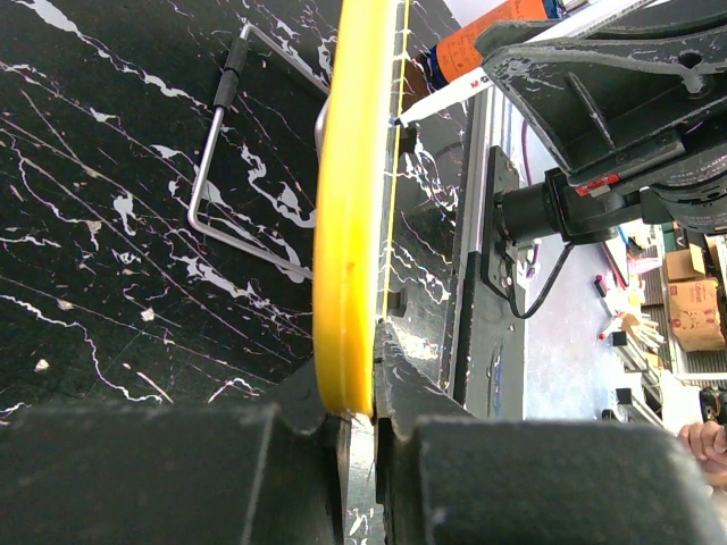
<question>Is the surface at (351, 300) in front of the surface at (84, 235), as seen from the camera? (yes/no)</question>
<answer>Yes</answer>
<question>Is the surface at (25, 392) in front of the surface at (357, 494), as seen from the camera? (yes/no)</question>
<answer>Yes</answer>
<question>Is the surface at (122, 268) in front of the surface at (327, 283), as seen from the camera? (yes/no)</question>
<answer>No</answer>
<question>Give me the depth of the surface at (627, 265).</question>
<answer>~98 centimeters</answer>
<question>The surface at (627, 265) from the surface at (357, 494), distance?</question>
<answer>~92 centimeters</answer>
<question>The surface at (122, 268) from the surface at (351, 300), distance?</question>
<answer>~19 centimeters</answer>
